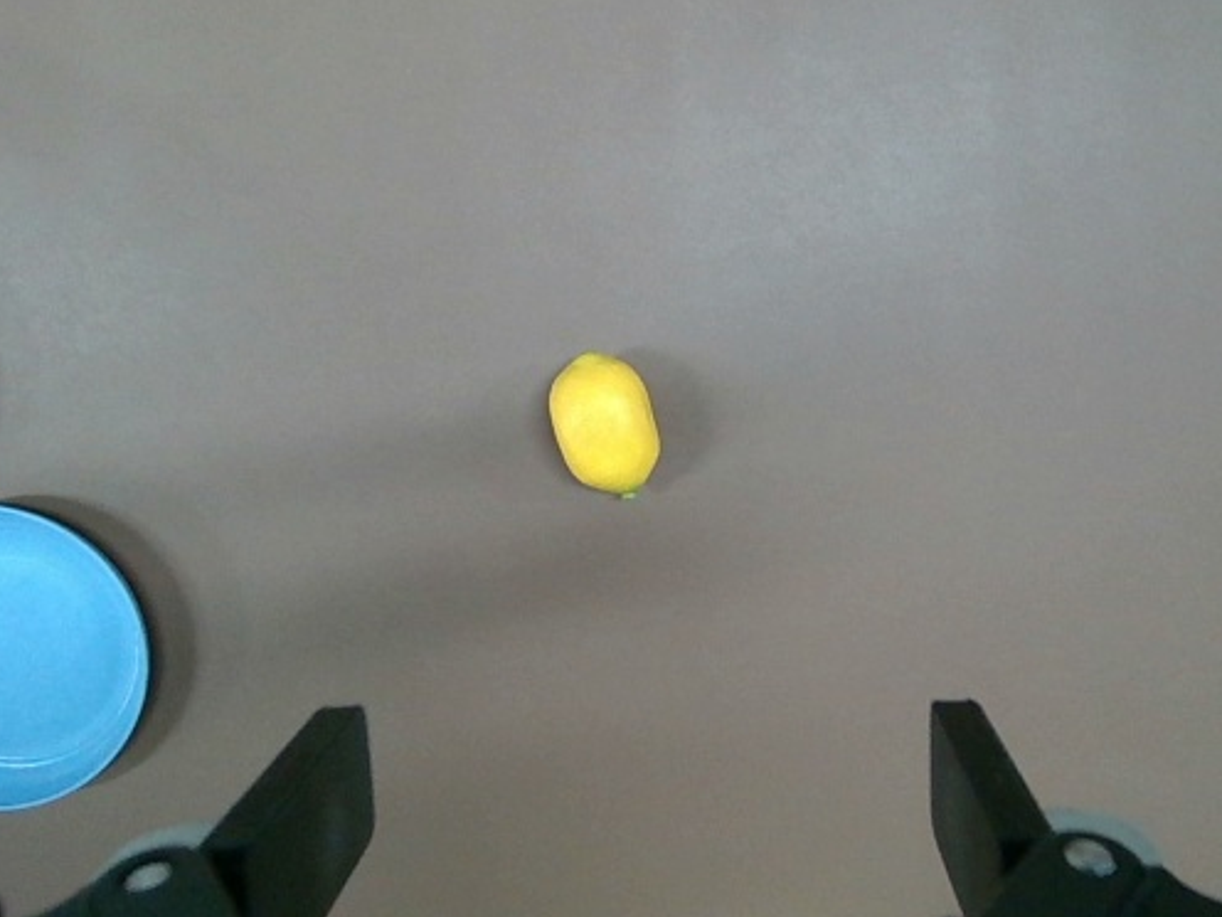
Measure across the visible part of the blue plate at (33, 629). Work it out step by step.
Real span ≈ 18.6 cm
Edge pixels: (35, 516), (35, 804)
Apparent span = 804 − 516 = 288 px
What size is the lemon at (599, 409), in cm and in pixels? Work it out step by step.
Real span ≈ 8.7 cm
Edge pixels: (586, 353), (621, 494)
Apparent span = √((621 − 586)² + (494 − 353)²) = 145 px
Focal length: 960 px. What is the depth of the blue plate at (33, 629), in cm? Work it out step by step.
Depth = focal length × real span ÷ apparent span = 960 × 18.6 ÷ 288 = 62.0 cm
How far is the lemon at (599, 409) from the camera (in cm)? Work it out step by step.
Depth = focal length × real span ÷ apparent span = 960 × 8.7 ÷ 145 = 57.6 cm
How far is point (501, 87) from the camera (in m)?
0.584
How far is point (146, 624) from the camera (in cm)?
61.8
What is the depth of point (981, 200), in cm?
59.1
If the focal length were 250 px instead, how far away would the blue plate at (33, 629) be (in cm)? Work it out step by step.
Depth = focal length × real span ÷ apparent span = 250 × 18.6 ÷ 288 = 16.1 cm
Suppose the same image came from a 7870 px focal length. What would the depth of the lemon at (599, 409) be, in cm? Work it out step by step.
Depth = focal length × real span ÷ apparent span = 7870 × 8.7 ÷ 145 = 472.2 cm
